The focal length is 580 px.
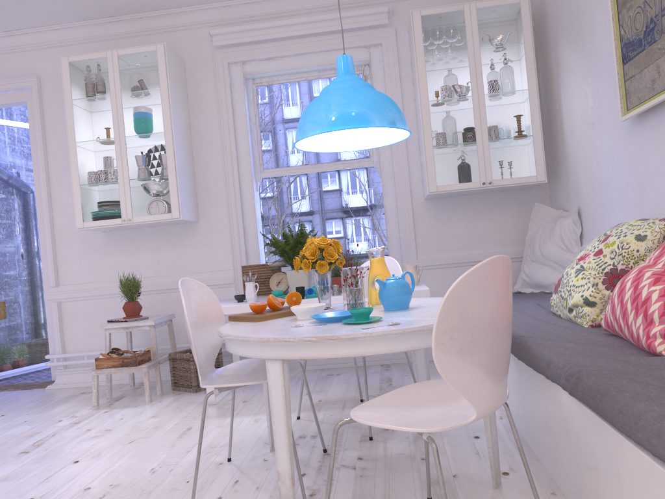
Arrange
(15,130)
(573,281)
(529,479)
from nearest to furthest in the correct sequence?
(529,479)
(573,281)
(15,130)

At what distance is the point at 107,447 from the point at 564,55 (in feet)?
11.8

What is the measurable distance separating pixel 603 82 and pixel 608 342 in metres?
1.75

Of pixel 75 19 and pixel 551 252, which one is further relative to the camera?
pixel 75 19

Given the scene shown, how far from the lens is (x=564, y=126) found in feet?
12.7

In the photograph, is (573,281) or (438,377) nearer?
(573,281)

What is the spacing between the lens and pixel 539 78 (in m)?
4.37

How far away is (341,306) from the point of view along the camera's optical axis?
2756mm

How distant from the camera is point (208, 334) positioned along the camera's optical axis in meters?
2.44

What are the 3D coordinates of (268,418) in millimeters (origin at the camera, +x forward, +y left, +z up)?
(2649, 294, -778)

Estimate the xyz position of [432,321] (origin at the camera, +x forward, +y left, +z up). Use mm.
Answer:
(1928, -334, -240)

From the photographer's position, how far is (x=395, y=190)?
176 inches

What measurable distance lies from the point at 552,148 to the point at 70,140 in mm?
3567

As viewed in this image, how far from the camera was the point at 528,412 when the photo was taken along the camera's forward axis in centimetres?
239

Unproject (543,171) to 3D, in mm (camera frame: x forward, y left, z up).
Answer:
(3979, -1461, 541)

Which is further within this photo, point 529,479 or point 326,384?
point 326,384

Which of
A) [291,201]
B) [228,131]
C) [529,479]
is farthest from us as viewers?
[291,201]

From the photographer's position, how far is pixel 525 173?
399 centimetres

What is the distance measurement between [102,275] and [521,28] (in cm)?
370

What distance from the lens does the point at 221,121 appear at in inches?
181

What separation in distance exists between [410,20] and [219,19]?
153 cm

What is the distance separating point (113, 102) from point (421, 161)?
2345 millimetres

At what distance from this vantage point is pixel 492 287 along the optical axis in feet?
4.73
